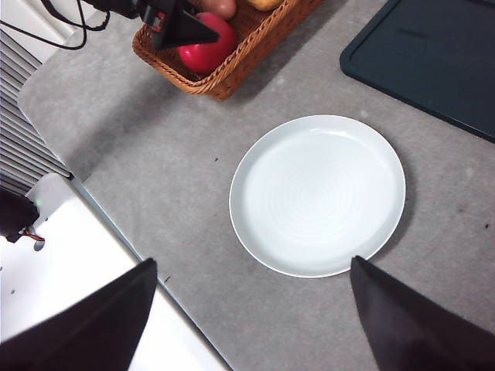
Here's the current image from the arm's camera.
### In the wrist view, how should the gripper be shifted to sit in line with the tomato @ (x=205, y=46) in centimetres? Round it.
6 cm to the left and 7 cm up

### Follow the gripper's pointing line: does it get within 5 cm of the plate @ (x=317, y=194)? Write 1 for yes and 0 for no.
0

### What is the forward (approach-axis) distance from the jaw tips to the tomato @ (x=205, y=46) in centimetres? Round it.
38 cm

### The plate @ (x=317, y=194): how far in front of the fingers, along the direction the hand points in centimetres? Round it.
25 cm

